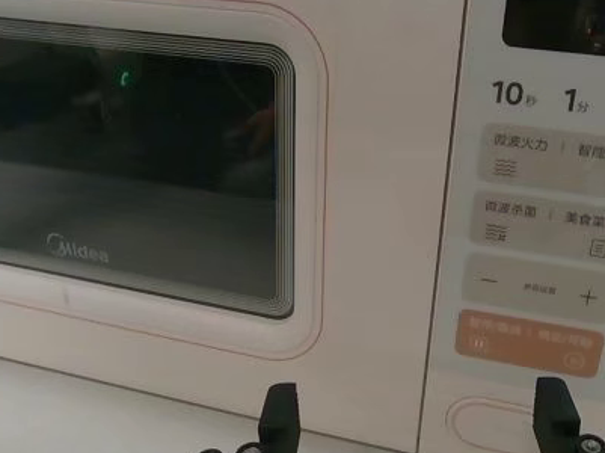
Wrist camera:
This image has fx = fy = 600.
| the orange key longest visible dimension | 5.8 cm. |
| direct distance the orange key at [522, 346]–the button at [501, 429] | 4.6 cm. |
